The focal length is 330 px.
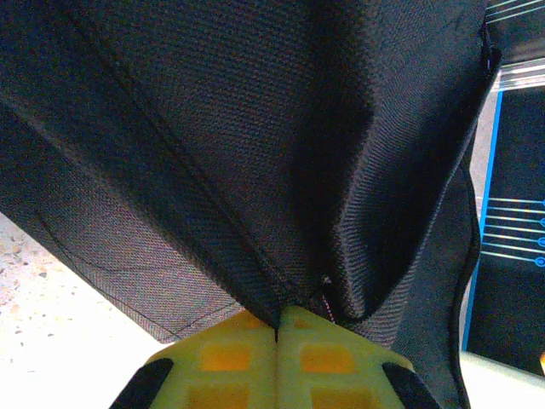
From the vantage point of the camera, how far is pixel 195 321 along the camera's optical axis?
129 mm

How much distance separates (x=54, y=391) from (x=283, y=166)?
14.5 centimetres

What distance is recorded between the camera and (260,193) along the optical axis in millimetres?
88

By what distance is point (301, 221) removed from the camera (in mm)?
94

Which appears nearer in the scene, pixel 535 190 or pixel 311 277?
pixel 311 277

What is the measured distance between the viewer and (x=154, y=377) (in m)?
0.06

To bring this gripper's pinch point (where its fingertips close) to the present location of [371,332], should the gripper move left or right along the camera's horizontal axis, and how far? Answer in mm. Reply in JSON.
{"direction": "right", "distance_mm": 27}

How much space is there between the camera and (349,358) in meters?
0.07

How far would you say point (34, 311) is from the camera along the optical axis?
5.33 inches

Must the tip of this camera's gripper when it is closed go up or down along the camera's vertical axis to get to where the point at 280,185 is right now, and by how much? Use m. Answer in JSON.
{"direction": "up", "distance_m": 0.039}

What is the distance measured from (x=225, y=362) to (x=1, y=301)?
4.47 inches

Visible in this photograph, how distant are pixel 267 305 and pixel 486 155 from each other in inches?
26.66

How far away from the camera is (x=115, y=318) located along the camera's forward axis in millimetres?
159

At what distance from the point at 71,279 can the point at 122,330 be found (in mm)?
36

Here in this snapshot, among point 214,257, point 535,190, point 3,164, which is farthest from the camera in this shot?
point 535,190

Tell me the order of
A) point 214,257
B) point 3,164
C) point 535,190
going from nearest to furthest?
point 214,257 → point 3,164 → point 535,190

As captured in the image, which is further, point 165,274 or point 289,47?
point 165,274

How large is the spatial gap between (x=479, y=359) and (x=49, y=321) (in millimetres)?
645

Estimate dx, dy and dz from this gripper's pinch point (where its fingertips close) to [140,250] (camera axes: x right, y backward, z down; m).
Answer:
(-0.047, -0.022, -0.018)

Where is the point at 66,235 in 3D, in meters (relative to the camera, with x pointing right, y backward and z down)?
(-0.071, -0.113, 0.011)

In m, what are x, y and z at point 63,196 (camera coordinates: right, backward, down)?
(-0.068, -0.107, -0.002)

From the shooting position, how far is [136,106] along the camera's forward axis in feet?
0.24

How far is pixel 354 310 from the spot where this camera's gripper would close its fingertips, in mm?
22

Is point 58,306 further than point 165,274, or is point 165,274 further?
point 58,306

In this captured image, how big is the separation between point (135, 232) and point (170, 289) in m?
0.03

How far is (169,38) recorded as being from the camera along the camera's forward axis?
7.1 centimetres

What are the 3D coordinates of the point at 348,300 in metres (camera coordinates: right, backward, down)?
(0.021, -0.093, 0.027)
